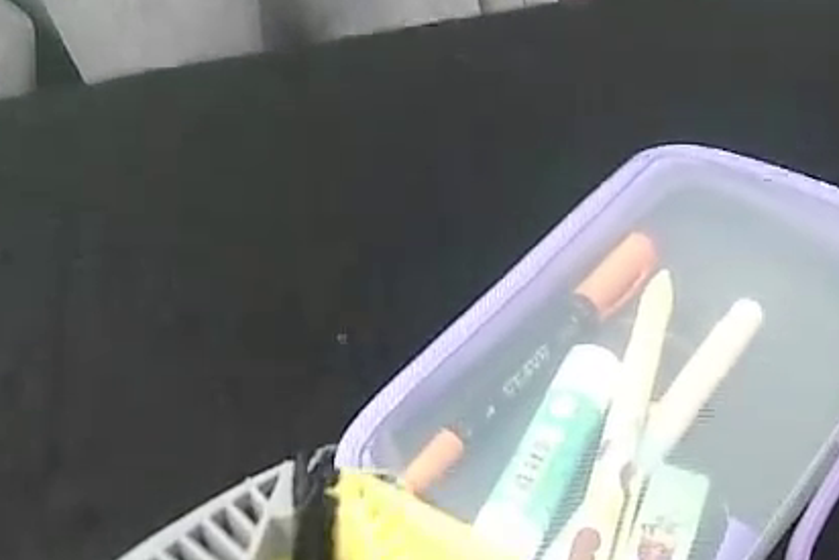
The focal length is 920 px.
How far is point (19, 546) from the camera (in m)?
0.29
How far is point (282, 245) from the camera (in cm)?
37.0
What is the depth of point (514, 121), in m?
0.41
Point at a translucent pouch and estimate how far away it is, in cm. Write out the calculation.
Position in the image: (642, 404)
Edge pixels: (539, 245), (810, 498)
Span in the image = sqrt((810 - 539)**2 + (498 - 245)**2) = 371 px
Actual span ~ 12.3 cm
Depth = focal length * actual span / span in the image = 920 * 12.3 / 371 = 30.5 cm
